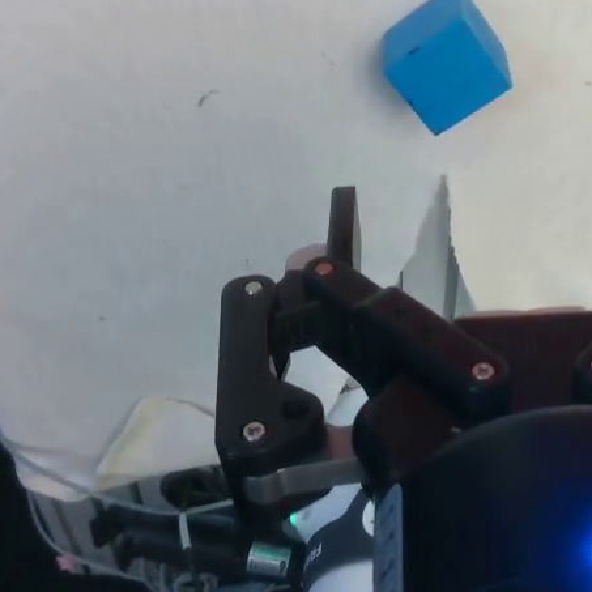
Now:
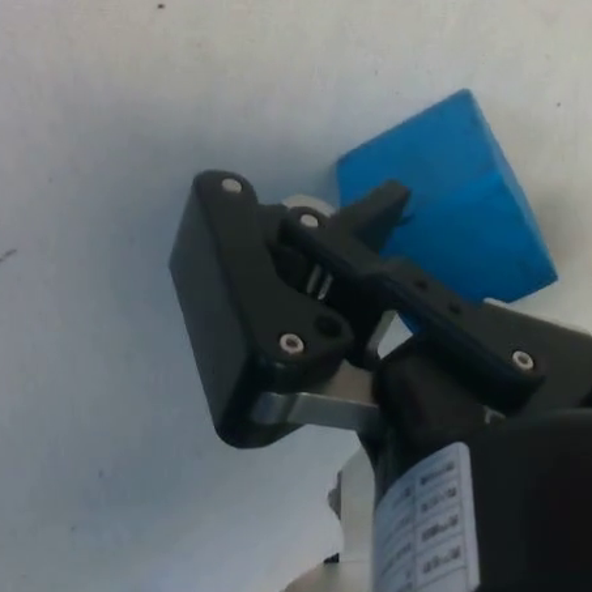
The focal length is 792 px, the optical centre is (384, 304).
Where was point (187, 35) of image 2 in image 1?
out of view
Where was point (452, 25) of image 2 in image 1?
out of view
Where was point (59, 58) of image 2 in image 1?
out of view
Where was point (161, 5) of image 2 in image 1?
out of view
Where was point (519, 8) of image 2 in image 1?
out of view
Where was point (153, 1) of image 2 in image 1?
out of view
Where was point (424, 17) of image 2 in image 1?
out of view
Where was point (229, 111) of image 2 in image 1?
[322, 0]
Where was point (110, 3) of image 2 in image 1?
out of view
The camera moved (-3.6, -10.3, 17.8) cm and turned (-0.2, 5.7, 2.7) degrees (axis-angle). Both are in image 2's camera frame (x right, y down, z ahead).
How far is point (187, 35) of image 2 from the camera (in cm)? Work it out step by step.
In image 1: out of view, so can't triangulate
Depth: about 23.4 cm
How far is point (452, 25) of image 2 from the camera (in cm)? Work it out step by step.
In image 1: out of view, so can't triangulate
Depth: about 23.9 cm
